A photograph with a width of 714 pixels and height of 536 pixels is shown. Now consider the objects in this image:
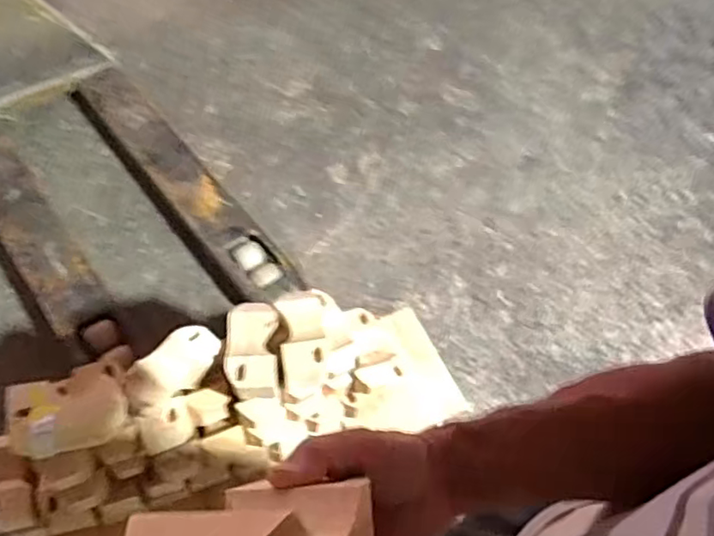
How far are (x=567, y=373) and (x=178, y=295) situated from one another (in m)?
0.955

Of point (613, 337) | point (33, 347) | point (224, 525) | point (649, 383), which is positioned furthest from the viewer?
point (613, 337)

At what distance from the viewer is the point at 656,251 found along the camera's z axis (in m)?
1.620

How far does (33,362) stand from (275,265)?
0.573 meters

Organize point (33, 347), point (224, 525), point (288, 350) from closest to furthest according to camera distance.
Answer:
1. point (224, 525)
2. point (288, 350)
3. point (33, 347)

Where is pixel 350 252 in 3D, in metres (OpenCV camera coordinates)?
(-0.017, -0.039, 1.561)

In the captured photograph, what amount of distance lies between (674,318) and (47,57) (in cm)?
175.2

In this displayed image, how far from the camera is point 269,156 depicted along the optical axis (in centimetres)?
167.3

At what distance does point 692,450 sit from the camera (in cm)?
38.1

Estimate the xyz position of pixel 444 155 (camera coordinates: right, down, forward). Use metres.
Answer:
(0.248, -0.317, 1.708)

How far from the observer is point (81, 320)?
1320 millimetres

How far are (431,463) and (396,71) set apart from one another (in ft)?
5.309

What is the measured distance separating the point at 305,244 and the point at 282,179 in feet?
0.687

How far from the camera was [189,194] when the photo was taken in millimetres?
1481

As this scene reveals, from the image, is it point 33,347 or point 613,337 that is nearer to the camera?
point 33,347

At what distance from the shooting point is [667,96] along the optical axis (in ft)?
6.197

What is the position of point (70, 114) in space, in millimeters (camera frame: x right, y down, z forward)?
(-802, -429, 1672)

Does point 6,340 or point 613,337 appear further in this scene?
point 613,337

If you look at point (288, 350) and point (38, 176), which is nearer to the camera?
point (288, 350)

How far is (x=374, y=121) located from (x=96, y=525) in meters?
1.221

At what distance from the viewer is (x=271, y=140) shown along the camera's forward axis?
170.5 cm

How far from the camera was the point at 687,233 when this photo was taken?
1.676 metres

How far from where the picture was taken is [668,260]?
5.288 feet
